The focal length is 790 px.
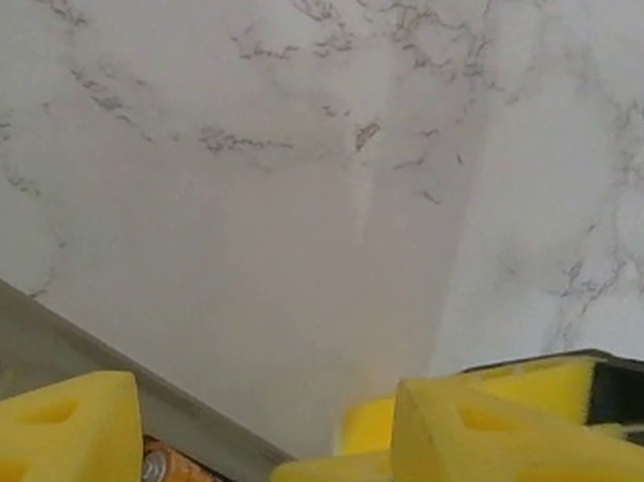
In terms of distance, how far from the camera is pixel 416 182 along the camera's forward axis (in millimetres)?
248

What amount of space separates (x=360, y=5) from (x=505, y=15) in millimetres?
92

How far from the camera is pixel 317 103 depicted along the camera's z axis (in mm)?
217

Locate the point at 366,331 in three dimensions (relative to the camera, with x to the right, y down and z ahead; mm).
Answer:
(12, 25, 221)

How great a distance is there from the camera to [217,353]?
18.1 cm

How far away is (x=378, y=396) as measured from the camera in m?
0.222

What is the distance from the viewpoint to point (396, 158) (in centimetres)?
24.1

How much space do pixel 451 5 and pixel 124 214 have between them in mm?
160

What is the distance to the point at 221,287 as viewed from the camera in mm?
184

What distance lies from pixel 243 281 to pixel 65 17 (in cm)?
7.3

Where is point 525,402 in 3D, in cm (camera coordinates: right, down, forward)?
(4.8, 3.8, 19.4)

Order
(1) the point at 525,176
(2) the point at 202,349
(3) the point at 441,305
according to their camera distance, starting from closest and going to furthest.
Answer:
(2) the point at 202,349
(3) the point at 441,305
(1) the point at 525,176

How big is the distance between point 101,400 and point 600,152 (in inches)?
12.32

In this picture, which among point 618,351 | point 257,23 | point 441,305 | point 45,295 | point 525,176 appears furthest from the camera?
point 618,351

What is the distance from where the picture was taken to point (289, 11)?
0.212 m

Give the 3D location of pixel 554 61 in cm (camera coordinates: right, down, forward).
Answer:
(9.6, -7.5, 33.2)

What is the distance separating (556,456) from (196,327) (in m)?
0.114

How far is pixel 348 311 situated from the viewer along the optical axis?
217 mm

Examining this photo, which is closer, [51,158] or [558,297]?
[51,158]

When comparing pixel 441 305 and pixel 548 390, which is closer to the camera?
pixel 548 390

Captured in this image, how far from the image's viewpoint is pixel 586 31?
0.361 m

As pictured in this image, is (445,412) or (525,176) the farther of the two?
(525,176)

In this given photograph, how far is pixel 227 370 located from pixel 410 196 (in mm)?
89
